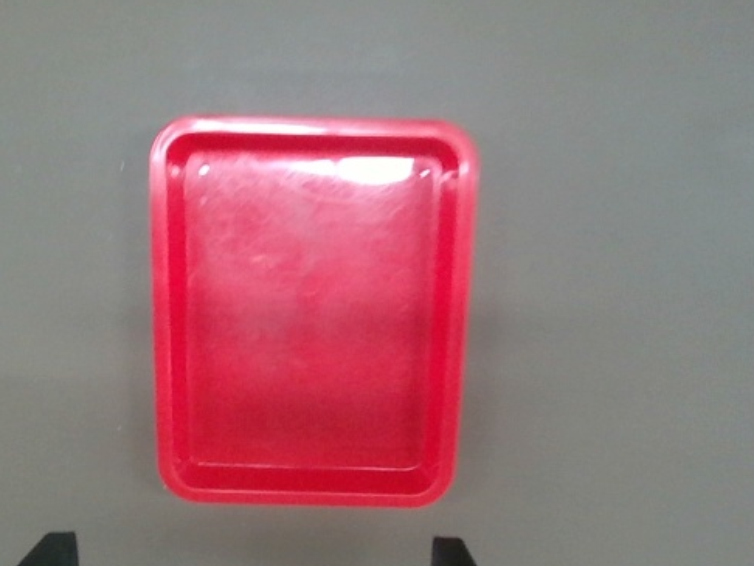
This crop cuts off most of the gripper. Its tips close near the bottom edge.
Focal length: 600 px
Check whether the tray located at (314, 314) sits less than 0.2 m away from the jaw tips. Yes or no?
no
